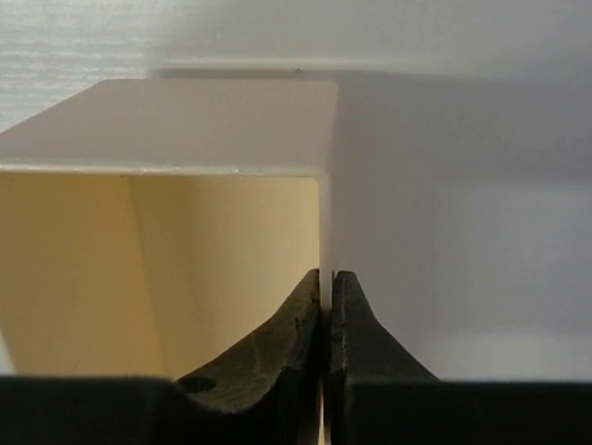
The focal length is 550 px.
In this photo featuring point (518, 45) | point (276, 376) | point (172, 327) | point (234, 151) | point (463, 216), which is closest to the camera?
point (276, 376)

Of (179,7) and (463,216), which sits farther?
(463,216)

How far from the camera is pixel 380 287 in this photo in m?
0.210

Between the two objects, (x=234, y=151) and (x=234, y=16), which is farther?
(x=234, y=16)

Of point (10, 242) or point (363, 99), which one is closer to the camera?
point (10, 242)

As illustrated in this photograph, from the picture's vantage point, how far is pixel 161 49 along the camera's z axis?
0.587ft

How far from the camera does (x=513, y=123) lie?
177mm

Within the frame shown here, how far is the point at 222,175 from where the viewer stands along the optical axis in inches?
4.09

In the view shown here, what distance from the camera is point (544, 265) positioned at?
7.83 inches

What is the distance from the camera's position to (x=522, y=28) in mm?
164

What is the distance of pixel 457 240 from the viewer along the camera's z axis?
0.198 m

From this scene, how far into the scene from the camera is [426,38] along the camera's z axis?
168mm

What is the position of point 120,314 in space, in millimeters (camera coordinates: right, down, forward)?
(-57, 30, 188)

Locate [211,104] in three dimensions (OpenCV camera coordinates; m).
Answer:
(-0.022, -0.031, 0.147)

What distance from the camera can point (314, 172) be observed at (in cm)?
10.3

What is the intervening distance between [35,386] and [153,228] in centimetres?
17.0

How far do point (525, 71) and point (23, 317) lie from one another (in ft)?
0.516

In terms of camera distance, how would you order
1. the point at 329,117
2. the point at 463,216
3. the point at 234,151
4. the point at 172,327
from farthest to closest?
the point at 172,327, the point at 463,216, the point at 329,117, the point at 234,151

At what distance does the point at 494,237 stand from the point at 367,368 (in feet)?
0.428

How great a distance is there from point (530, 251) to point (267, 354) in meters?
0.141

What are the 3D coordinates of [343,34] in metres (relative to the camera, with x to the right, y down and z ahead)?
(0.015, -0.058, 0.171)

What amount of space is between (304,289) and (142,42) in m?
0.102

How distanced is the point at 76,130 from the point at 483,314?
158mm
